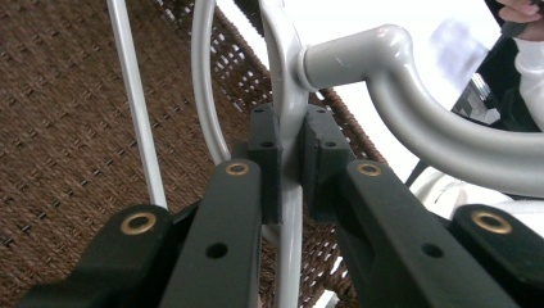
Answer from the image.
[request] camera to pixel <155, 202> distance pls
I need it in millimetres. Just the number.
[reply] 235
[request] how far away is pixel <81, 205> from the camera in this shot
I need it in millimetres. Just the number.
[reply] 213
[request] Relative to the camera, is pixel <415, 26> nearer than pixel <104, 175>? True or false?
[reply] false
[request] Pixel <180, 208> and pixel <134, 213>: which is further from the camera?
[reply] pixel <180, 208>
[request] At what distance from the camera does pixel <26, 13> appear? I need it in millimetres. Just the number.
[reply] 213
[request] Between pixel <81, 205> and pixel <104, 175>, what's the distance? I need it in millimetres. Just the number.
[reply] 28
